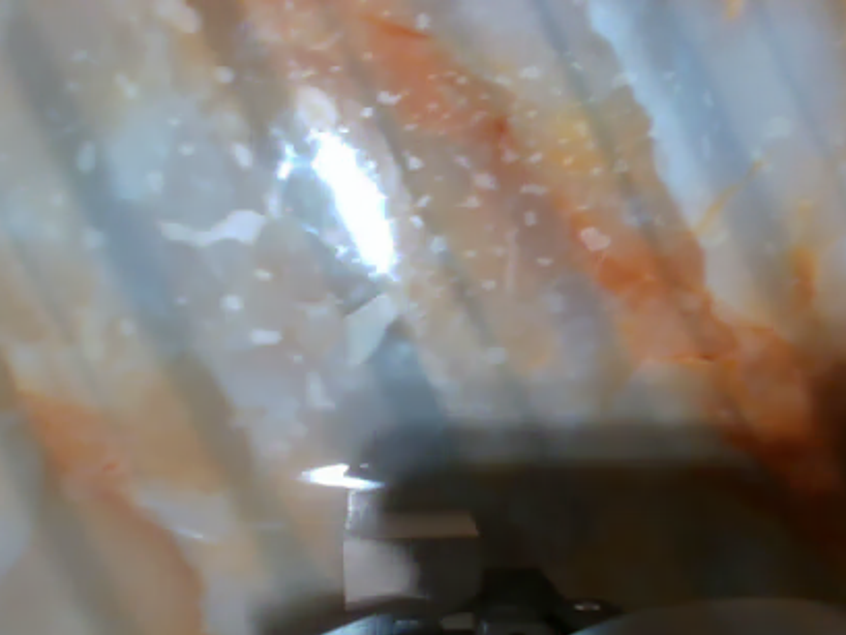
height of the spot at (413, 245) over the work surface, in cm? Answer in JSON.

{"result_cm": 0.0}

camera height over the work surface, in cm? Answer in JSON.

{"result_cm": 22.4}

